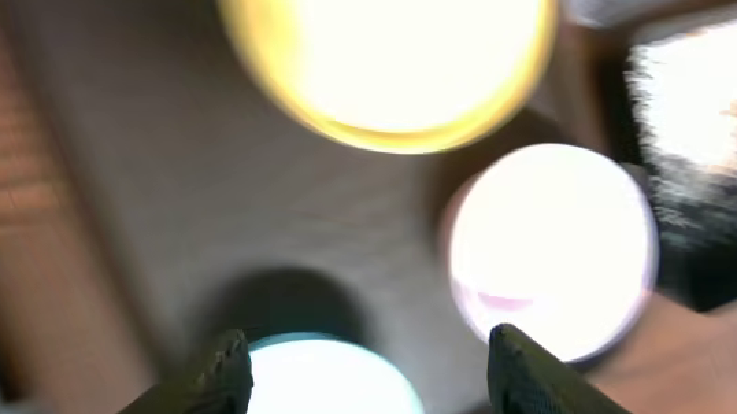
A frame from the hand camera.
Depth of the surface at x=54, y=36 from the viewer?
1) 9.0 inches
2) 2.9 inches
3) 5.1 inches
1) 9.0 inches
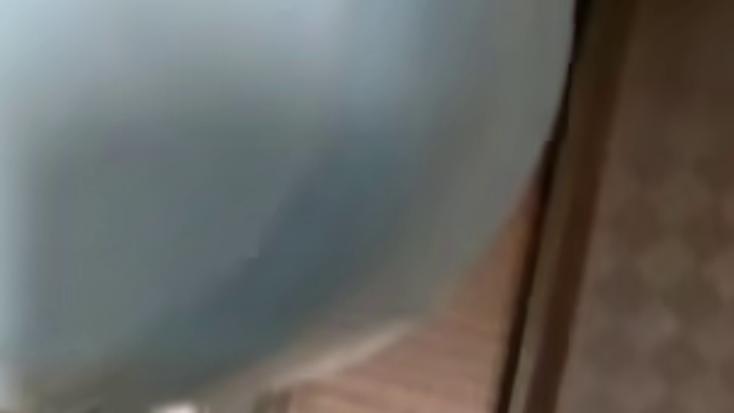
Depth of the surface at x=569, y=392 from the viewer?
1) 12.9 inches
2) 8.8 inches
3) 4.1 inches
4) 6.0 inches
2) 8.8 inches
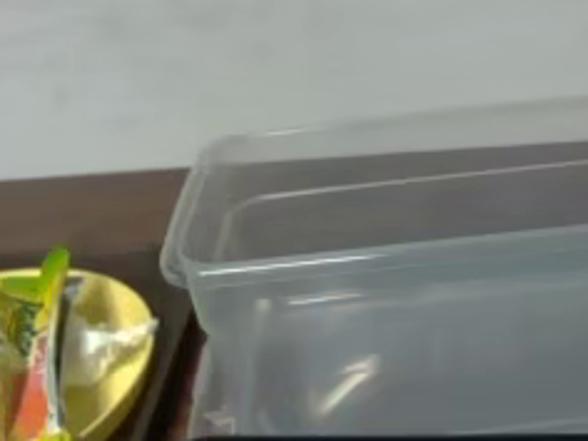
Depth of the surface at x=190, y=63 from the viewer?
1) 72.3 inches
2) 41.1 inches
3) 23.4 inches
4) 13.3 inches
3) 23.4 inches
